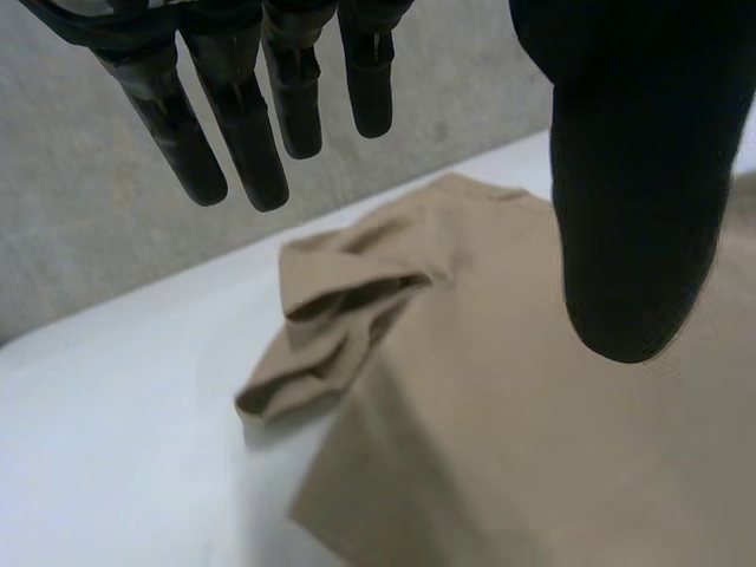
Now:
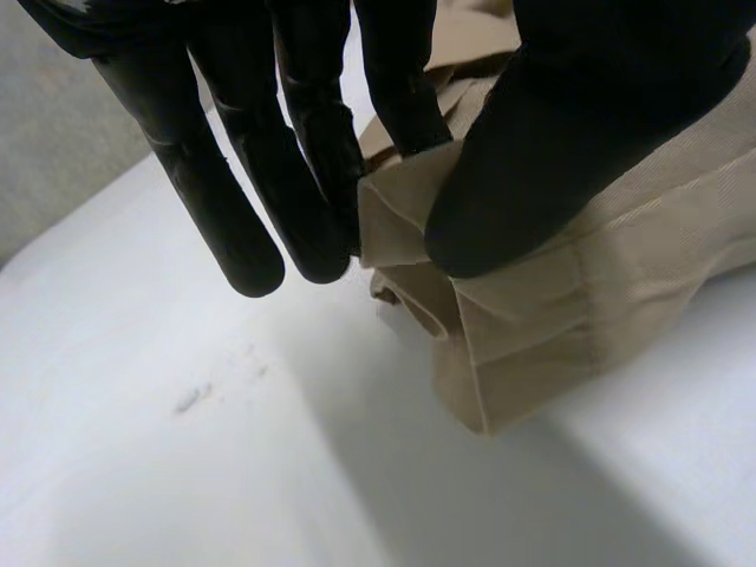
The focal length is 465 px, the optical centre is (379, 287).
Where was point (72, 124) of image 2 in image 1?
[124, 230]
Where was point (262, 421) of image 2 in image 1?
out of view
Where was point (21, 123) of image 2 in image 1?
[79, 220]
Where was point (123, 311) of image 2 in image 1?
[93, 442]
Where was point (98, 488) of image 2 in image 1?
out of view
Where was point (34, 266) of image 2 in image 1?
[32, 355]
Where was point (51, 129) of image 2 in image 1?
[103, 230]
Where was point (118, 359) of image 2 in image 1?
[63, 506]
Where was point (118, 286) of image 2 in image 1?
[101, 409]
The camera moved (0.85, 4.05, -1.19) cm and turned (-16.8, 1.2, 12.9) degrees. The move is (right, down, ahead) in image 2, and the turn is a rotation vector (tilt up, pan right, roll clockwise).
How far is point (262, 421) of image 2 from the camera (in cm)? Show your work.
In image 1: out of view, so can't triangulate
Depth ≈ 23.6 cm
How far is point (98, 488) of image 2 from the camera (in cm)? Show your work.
In image 1: out of view, so can't triangulate
Depth ≈ 26.0 cm
